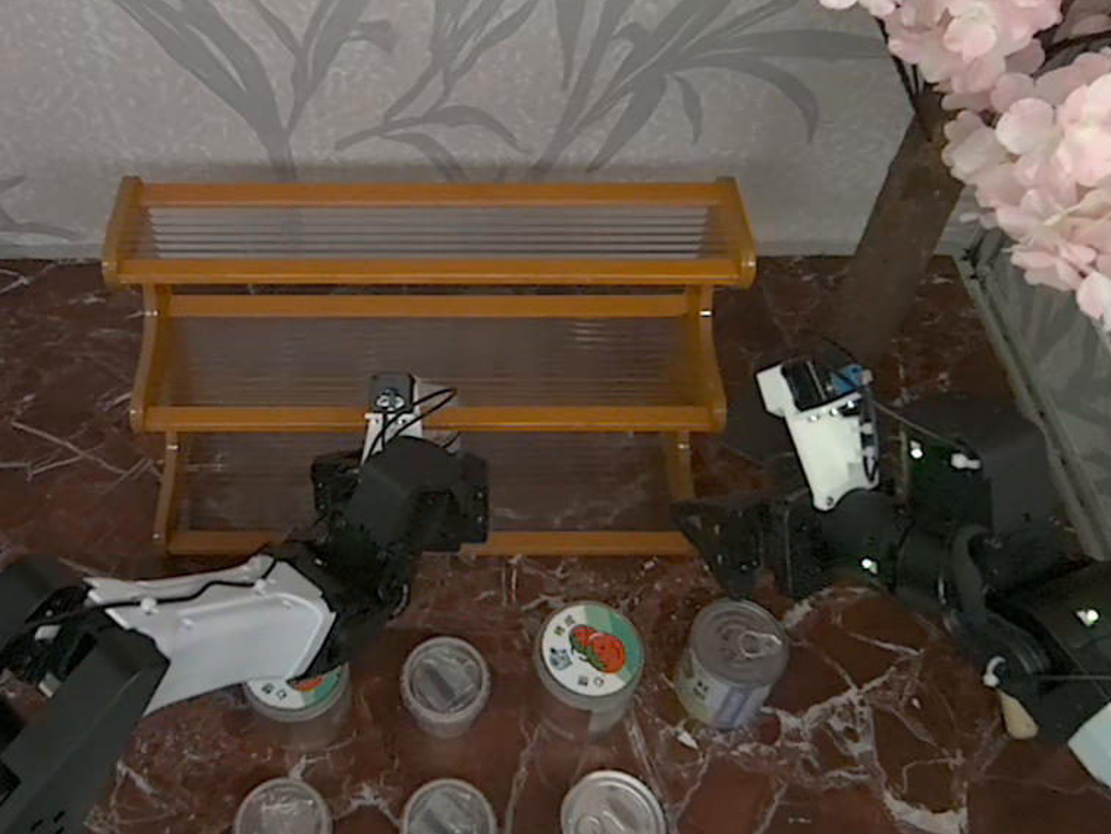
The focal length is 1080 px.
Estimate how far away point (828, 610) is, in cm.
95.5
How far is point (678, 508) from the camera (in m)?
0.72
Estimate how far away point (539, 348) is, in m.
1.17
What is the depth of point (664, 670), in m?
0.92
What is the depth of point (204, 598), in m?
0.57
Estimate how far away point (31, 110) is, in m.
1.12
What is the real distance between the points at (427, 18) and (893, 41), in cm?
55.5
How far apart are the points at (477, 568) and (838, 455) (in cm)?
40.8
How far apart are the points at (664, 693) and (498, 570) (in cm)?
17.6
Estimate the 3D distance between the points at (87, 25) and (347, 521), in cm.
60.3
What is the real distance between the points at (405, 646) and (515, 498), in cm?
21.0
